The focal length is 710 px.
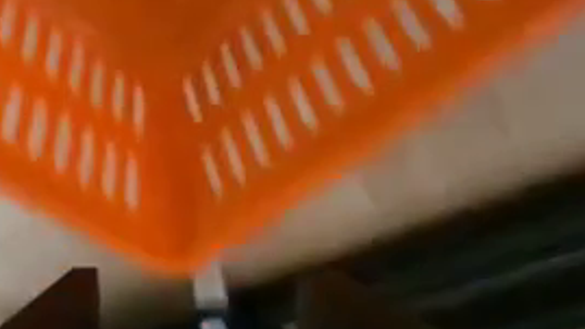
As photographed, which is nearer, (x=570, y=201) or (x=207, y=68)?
(x=207, y=68)

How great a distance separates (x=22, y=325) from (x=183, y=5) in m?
0.112

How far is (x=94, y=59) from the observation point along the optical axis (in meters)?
0.170

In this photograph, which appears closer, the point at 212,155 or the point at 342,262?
the point at 212,155

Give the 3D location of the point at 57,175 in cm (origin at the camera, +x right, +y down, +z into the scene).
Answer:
(-4.9, 0.2, 14.2)

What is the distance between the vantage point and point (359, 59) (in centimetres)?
14.7

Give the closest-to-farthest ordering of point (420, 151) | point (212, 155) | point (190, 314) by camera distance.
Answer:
point (212, 155) → point (420, 151) → point (190, 314)

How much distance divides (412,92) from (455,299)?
0.383ft

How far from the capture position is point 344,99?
0.476 feet

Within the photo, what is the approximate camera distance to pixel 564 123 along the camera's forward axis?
22.3 centimetres

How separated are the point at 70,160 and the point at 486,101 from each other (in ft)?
0.398

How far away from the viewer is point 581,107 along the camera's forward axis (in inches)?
8.65

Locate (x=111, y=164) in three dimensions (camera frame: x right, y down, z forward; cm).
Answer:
(-4.1, 0.0, 15.6)

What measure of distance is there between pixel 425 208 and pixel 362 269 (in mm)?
29

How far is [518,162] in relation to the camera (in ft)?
0.761

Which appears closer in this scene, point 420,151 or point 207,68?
point 207,68

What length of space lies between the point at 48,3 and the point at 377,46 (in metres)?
0.079

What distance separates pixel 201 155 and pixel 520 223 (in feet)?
0.369

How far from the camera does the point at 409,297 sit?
9.21 inches

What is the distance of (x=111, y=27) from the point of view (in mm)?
173

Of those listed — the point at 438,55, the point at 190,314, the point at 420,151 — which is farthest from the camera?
the point at 190,314

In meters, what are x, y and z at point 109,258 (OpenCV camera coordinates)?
(-0.063, 0.032, 0.236)

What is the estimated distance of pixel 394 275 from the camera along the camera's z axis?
0.236 m
